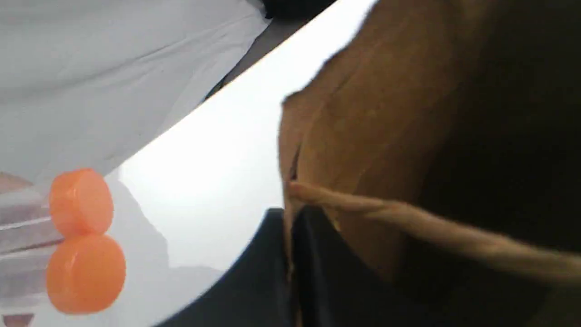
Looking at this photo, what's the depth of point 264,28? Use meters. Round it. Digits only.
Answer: 1.22
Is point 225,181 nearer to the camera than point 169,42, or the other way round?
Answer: point 225,181
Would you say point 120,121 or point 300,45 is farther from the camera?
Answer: point 120,121
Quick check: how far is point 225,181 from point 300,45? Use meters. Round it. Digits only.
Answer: 0.16
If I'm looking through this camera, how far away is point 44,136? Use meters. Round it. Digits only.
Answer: 1.14
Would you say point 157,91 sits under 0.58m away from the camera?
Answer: no
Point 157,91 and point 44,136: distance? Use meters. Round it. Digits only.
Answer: 0.33
